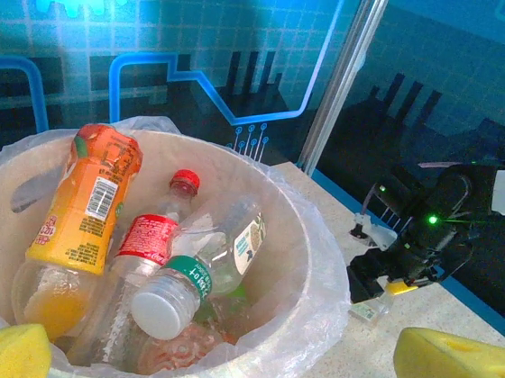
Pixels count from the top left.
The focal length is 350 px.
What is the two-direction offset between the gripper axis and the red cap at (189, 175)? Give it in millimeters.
Move 35mm to the left and 59mm down.
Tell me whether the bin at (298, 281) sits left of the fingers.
No
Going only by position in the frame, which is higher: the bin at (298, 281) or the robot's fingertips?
The bin at (298, 281) is higher in the frame.
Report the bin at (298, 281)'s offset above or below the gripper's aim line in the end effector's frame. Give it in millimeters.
Move 89mm down.
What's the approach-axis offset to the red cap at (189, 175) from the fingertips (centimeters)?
The red cap at (189, 175) is 28.3cm ahead.
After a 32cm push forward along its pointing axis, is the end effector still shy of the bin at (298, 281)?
No
